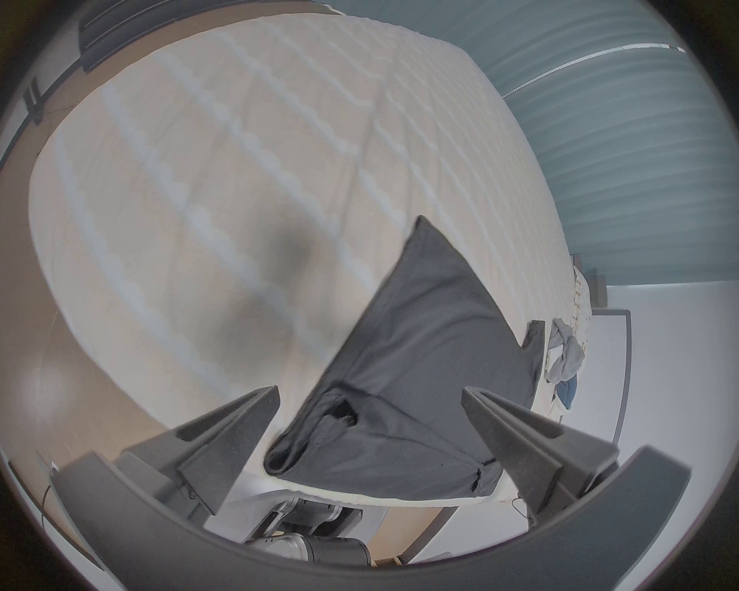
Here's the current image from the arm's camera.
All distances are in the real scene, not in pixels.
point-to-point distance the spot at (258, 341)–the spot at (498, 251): 41.1 centimetres
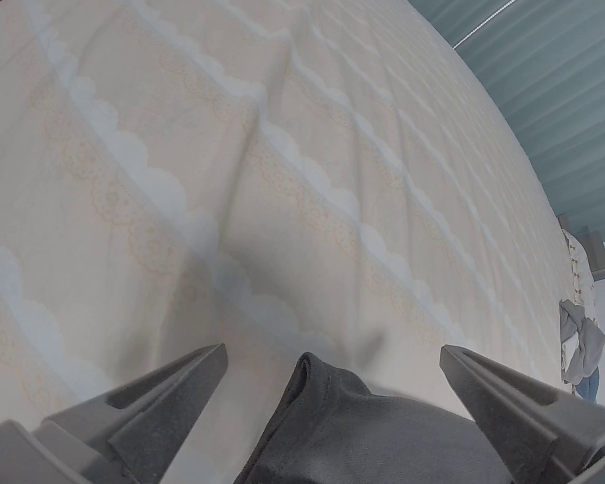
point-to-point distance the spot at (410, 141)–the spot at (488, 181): 20.9 centimetres
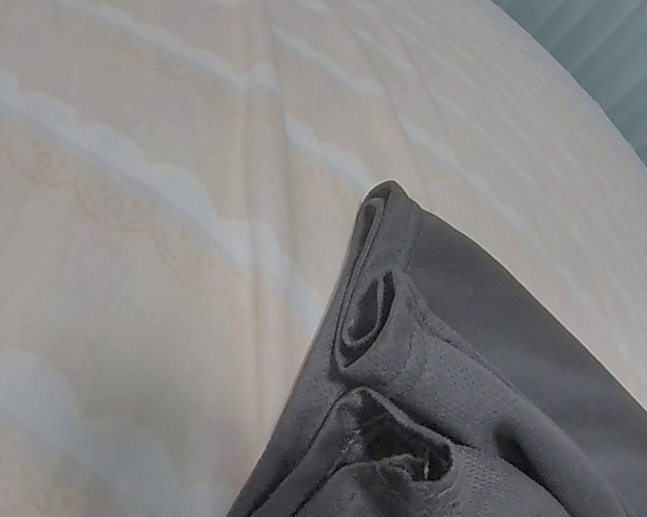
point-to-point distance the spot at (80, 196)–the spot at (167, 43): 10.6 centimetres
